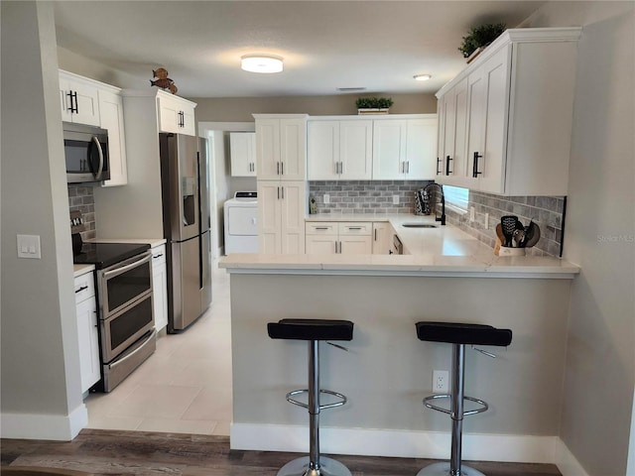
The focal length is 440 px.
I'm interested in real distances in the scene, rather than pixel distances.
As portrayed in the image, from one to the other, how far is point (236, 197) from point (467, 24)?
5.43 metres

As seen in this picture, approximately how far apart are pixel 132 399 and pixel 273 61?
2722mm

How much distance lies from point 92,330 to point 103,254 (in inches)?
22.0

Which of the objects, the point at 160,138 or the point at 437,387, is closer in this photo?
the point at 437,387

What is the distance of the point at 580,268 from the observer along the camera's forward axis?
2.04 meters

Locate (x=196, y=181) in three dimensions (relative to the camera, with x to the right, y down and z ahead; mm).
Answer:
(-1165, -542, 4289)

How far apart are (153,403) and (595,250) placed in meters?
2.66

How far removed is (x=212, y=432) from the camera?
254cm

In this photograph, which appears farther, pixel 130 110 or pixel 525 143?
pixel 130 110

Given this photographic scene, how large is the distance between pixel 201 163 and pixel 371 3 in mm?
2463

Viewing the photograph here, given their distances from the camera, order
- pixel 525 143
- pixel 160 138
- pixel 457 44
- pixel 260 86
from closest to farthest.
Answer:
pixel 525 143, pixel 457 44, pixel 160 138, pixel 260 86

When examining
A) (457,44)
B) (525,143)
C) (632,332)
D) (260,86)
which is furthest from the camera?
(260,86)

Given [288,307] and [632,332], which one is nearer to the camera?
[632,332]

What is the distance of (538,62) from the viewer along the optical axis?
2094 mm

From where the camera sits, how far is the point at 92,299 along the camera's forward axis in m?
2.81

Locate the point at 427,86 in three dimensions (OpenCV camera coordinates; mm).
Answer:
(1236, -1706, 5004)

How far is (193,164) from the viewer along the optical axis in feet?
13.7

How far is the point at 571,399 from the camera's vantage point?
213 centimetres

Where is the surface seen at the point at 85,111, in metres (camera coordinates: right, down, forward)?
(-1.72, -0.94, 3.30)

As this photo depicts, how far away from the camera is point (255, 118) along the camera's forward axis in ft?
17.3

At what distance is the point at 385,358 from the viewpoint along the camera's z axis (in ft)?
7.45

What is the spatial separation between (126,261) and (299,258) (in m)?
1.53

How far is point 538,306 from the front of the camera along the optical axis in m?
2.17
